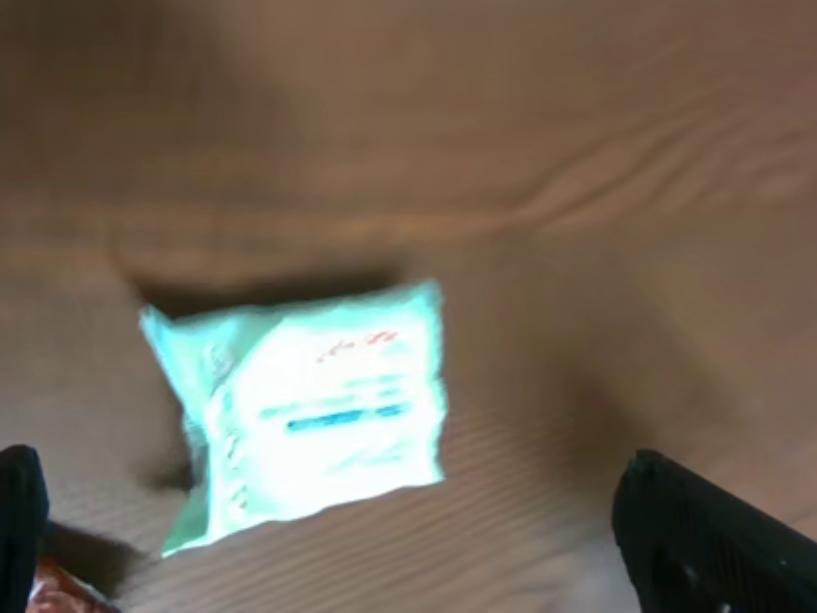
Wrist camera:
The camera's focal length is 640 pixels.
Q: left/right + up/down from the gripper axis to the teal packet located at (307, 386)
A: Left: 0.6cm, then down: 6.6cm.
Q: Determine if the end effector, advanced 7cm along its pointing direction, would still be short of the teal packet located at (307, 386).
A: Yes.
